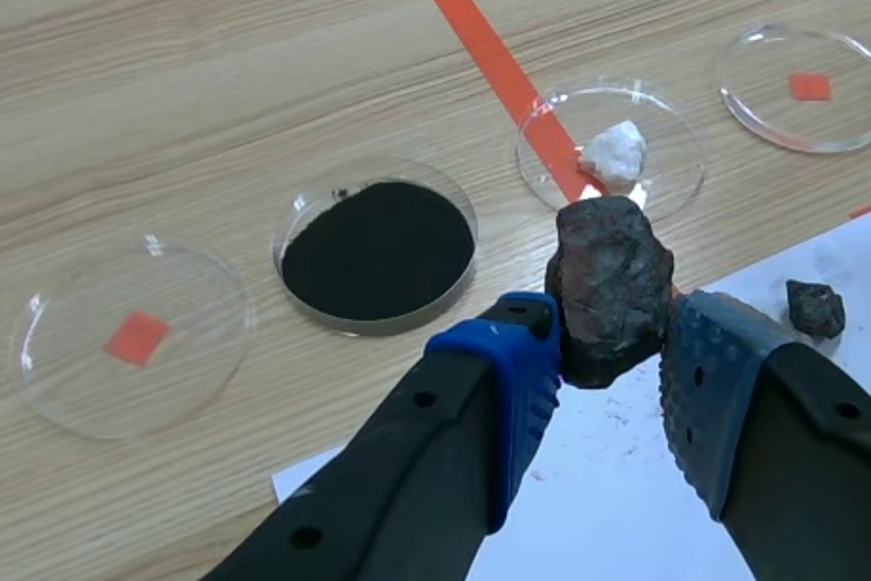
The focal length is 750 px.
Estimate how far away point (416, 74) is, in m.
0.387
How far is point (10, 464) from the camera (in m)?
0.272
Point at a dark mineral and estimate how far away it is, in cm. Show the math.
Position in the image: (815, 306)
Endpoints: (815, 283), (815, 337)
Span in pixels = 337 − 283 = 54 px
True span ≈ 2.2 cm
Depth = focal length × true span / span in pixels = 750 × 2.2 / 54 = 30.6 cm
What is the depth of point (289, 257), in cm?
32.2
